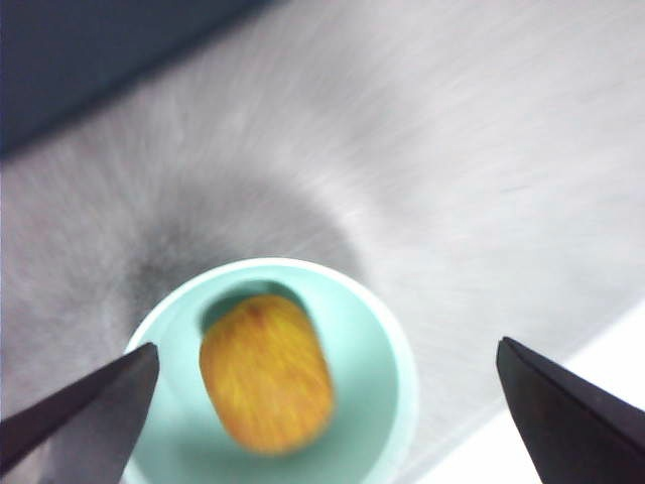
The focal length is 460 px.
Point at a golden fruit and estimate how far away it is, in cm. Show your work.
Location: (267, 374)
Edge pixels: (239, 303), (294, 449)
Apparent span = sqrt((294 - 239)^2 + (449 - 303)^2) = 156 px
Physical span ≈ 7.2 cm
Depth = focal length * physical span / apparent span = 460 * 7.2 / 156 = 21.2 cm
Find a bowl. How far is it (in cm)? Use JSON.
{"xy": [398, 353], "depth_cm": 21.3}
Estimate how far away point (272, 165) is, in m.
0.25
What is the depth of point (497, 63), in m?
0.27
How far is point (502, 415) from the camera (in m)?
0.28
